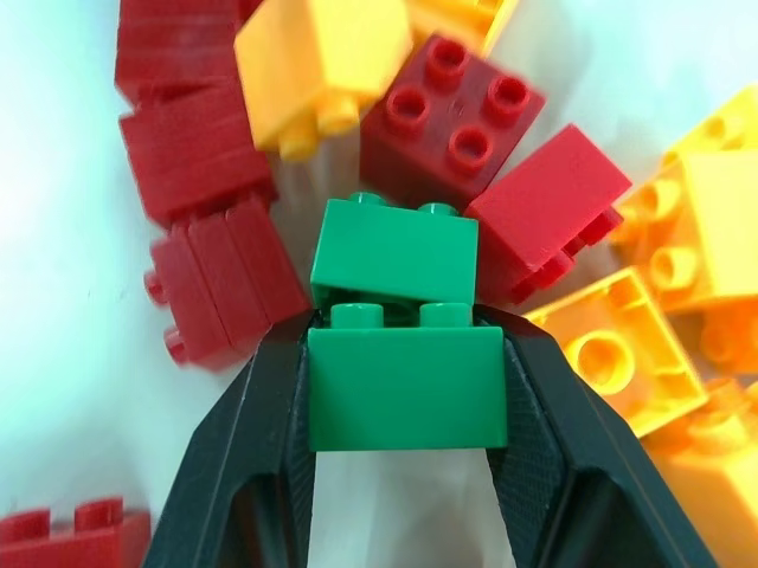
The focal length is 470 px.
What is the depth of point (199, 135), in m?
0.103
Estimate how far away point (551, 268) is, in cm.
9.6
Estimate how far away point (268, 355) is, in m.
0.075
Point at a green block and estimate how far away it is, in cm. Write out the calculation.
Position in the image: (422, 387)
Edges: (406, 328), (408, 449)
Apparent size = sqrt((408 - 406)**2 + (449 - 328)**2) = 121 px
Physical size ~ 1.9 cm
Depth = focal length * physical size / apparent size = 470 * 1.9 / 121 = 7.4 cm
